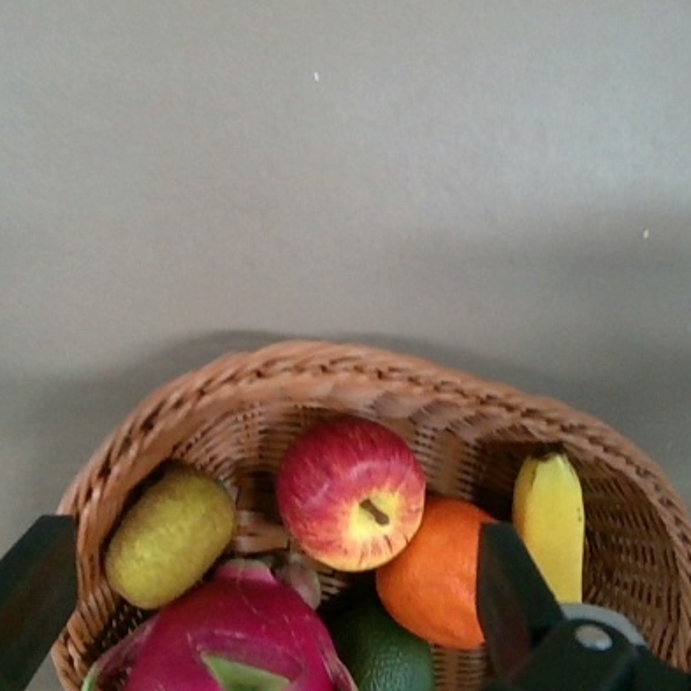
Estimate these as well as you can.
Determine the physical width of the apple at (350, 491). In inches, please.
Around 2.9 in, I'd say.
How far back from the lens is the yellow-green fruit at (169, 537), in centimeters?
30.6 cm or so.
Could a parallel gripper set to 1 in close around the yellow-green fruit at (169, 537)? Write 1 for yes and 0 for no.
0
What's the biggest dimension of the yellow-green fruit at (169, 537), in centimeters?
around 6.7 cm
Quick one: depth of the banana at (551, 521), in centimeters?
It's about 34.4 cm away.
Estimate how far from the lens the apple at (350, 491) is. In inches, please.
Roughly 12.2 in from the viewpoint.
